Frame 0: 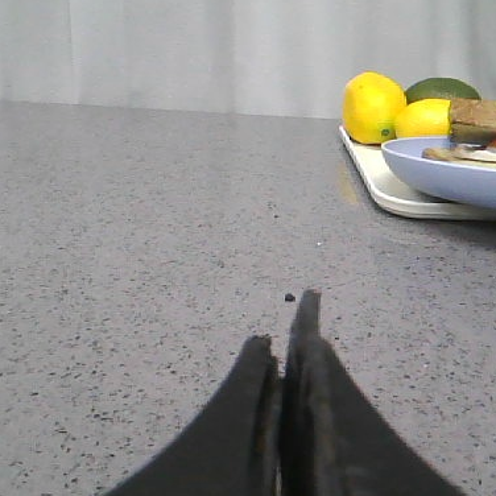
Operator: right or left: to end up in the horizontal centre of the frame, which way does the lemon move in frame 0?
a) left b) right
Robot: a
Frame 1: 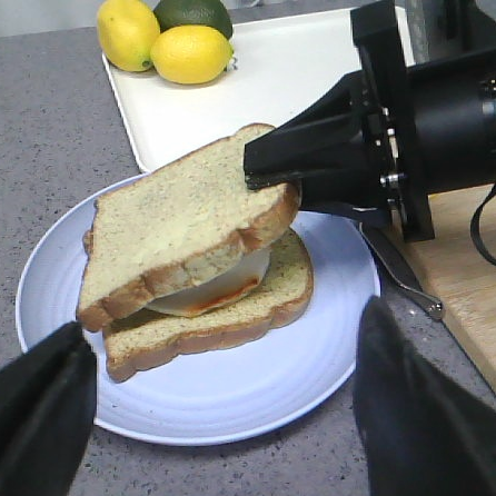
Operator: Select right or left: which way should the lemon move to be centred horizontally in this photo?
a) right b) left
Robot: a
